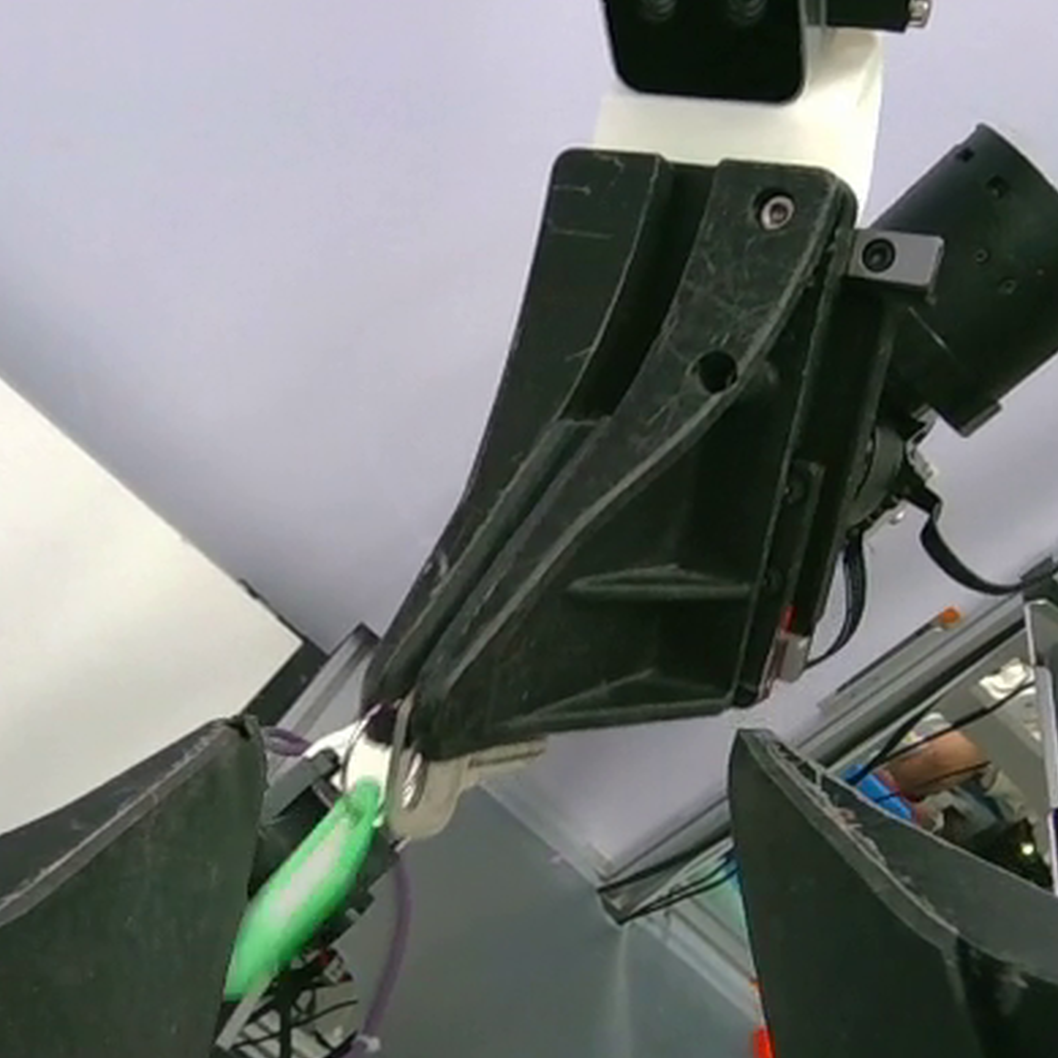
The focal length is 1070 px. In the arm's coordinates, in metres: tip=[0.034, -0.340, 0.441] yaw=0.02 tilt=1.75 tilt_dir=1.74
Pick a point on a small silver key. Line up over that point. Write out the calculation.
Small silver key: pixel (433, 795)
Spot straight below the gripper: (423, 803)
Offset right in the image ≈ 0.004 m
Offset up in the image ≈ 0.007 m
Image right, in the arm's axes = (cos(yaw), sin(yaw)) = (cos(0.02), sin(0.02)) = (1.000, 0.020)
Image up, in the arm's axes = (-sin(yaw), cos(yaw)) = (-0.020, 1.000)
Move = offset right * image right + offset up * image up = 0.004 * (1.000, 0.020) + 0.007 * (-0.020, 1.000) = (0.004, 0.007) m
New position = tip + move = (0.034, -0.340) + (0.004, 0.007) = (0.038, -0.333) m
Length of the move = sqrt(0.004^2 + 0.007^2) = 0.008 m
Lined up to begin with (within 0.02 m)? 0.008 < 0.02, so yes
